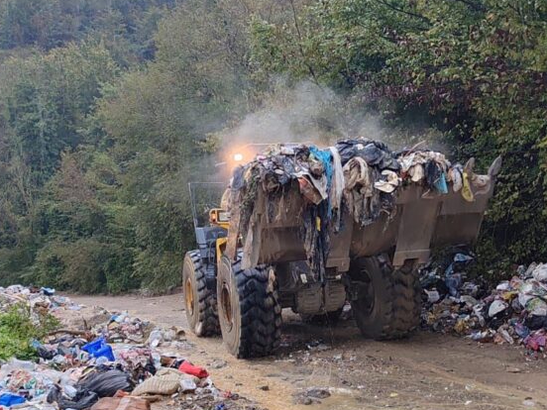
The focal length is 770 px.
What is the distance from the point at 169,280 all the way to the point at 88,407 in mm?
16328

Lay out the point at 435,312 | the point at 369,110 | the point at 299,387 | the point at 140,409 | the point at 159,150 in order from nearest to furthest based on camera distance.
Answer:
the point at 140,409 → the point at 299,387 → the point at 435,312 → the point at 369,110 → the point at 159,150

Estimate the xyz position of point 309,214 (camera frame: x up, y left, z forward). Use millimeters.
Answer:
(-97, -376, 7946)

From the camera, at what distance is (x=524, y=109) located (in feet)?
33.9

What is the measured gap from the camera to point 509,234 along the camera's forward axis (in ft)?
40.3

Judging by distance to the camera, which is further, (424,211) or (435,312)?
(435,312)

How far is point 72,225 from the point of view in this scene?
31.9m

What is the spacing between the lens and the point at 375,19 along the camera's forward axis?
13.0 m

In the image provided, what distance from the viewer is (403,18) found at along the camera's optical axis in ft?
42.2

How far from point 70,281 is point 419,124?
1913 centimetres

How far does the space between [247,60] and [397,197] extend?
13.4 metres

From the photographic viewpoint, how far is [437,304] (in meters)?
11.7

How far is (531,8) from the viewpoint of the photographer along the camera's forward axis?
9.49 meters

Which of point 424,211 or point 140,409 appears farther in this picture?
point 424,211

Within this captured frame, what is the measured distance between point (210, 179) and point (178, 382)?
4742mm

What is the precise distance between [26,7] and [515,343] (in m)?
61.5

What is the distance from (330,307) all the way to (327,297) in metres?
0.16

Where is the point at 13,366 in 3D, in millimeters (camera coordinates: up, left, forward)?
(-1829, 2915, 8970)

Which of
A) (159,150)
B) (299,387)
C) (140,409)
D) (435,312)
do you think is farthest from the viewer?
(159,150)

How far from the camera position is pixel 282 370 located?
28.5 feet

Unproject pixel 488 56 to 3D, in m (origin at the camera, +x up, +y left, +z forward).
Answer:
(2.01, -2.91, 10.34)

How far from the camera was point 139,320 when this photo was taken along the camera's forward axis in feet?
44.0

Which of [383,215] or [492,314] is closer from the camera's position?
[383,215]
